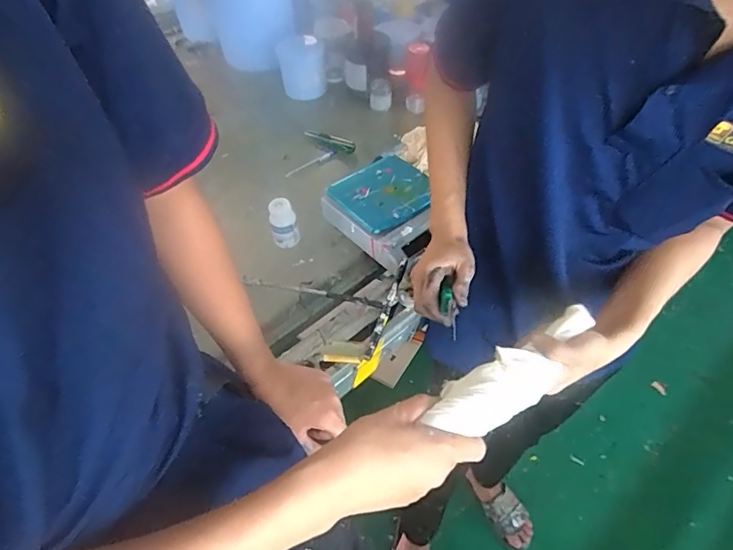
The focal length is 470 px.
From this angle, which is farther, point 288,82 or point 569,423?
point 569,423

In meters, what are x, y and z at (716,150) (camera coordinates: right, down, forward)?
(0.353, -0.126, 0.479)

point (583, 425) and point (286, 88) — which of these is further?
point (583, 425)

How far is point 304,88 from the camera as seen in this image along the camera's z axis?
1.255 m

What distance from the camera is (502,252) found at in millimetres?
671

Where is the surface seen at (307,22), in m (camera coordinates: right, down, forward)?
(-0.153, -0.658, 1.235)

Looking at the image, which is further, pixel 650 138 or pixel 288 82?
pixel 288 82

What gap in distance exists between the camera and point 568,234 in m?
0.599

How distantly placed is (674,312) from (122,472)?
191.2cm

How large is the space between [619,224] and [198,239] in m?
0.474

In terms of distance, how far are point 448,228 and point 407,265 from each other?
17.4 centimetres

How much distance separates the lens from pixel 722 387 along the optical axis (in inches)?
61.05

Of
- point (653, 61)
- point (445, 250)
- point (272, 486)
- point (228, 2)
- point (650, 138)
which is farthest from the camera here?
point (228, 2)

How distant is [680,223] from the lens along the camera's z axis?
21.34 inches

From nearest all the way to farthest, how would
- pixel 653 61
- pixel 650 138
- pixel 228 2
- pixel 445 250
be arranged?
pixel 653 61
pixel 650 138
pixel 445 250
pixel 228 2

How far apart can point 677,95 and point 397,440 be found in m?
0.411

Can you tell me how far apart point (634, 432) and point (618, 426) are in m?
0.045

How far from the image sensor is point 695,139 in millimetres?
474

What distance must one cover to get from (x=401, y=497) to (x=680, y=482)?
1.333 m

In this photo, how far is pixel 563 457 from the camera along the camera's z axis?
1404 mm

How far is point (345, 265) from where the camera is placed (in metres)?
0.865

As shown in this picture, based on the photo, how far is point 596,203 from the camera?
21.88 inches

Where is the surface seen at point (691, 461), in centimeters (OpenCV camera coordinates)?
(95.2, 54.6, 139.1)
